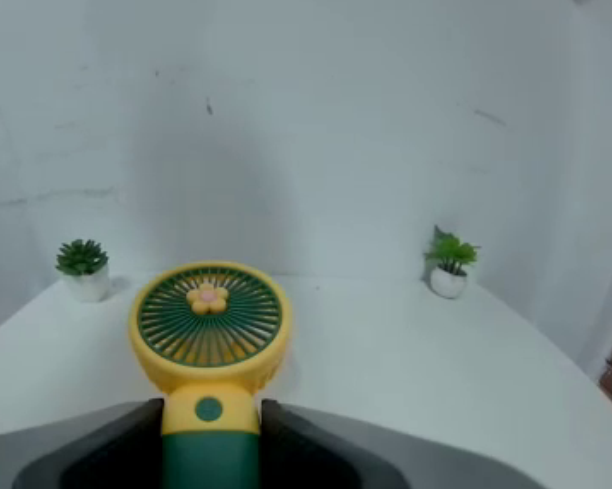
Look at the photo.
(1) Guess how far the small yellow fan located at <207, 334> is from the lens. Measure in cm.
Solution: 9.8
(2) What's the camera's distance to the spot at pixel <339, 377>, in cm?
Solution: 23.4
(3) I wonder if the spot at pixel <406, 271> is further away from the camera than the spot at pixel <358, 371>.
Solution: yes
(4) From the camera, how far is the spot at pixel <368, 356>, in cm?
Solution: 27.0
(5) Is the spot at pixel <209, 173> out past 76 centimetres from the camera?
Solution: no
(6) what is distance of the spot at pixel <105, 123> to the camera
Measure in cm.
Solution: 28.8
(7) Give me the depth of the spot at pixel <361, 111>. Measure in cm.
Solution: 37.6
